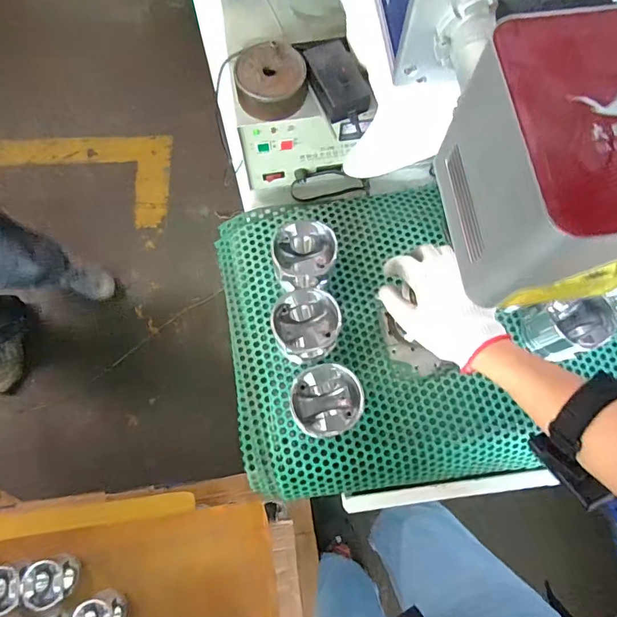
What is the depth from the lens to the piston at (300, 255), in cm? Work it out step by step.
Edges: (304, 220), (304, 288)
Real size across the view ≈ 8.6 cm
Size in the image = 288 − 220 = 68 px
Focal length ≈ 440 px
Depth = focal length × real size / size in the image = 440 × 8.6 / 68 = 55.6 cm
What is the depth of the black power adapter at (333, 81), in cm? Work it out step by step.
Edges: (319, 42), (356, 116)
Real size across the view ≈ 9.5 cm
Size in the image = √((356 − 319)² + (116 − 42)²) = 83 px
Depth = focal length × real size / size in the image = 440 × 9.5 / 83 = 50.4 cm
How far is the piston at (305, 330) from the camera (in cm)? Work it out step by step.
Edges: (305, 288), (304, 363)
Real size across the view ≈ 9.0 cm
Size in the image = √((305 − 304)² + (363 − 288)²) = 75 px
Depth = focal length × real size / size in the image = 440 × 9.0 / 75 = 52.8 cm
